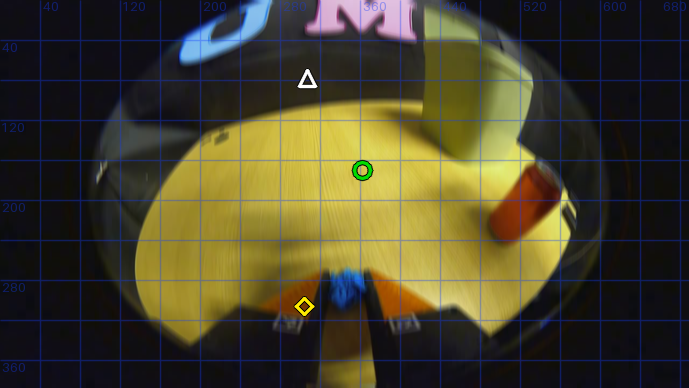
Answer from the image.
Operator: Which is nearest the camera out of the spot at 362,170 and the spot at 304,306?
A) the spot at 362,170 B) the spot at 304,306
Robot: B
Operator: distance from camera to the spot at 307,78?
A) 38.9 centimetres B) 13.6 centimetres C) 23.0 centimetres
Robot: A
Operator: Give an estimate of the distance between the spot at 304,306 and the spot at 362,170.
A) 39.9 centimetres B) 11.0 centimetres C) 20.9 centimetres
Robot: C
